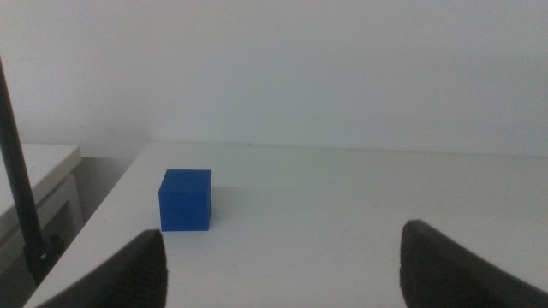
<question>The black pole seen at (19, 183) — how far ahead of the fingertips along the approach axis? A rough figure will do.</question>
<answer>Approximately 12 inches.</answer>
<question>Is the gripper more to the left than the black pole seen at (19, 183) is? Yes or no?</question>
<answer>No</answer>
